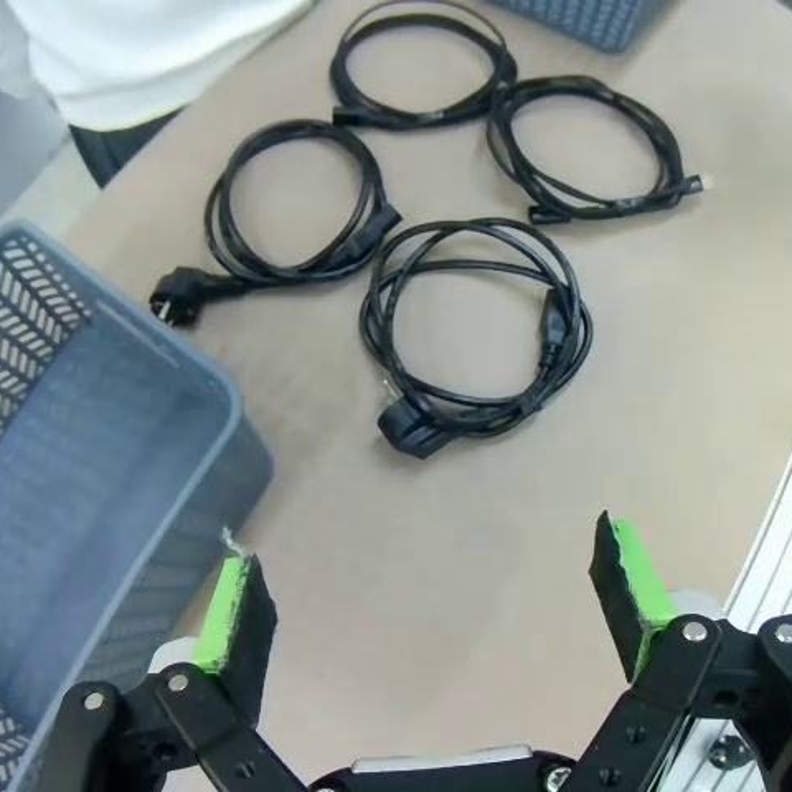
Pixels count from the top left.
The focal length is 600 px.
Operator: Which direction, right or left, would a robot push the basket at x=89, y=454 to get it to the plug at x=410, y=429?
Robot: right
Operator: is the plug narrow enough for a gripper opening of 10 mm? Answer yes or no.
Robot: No.
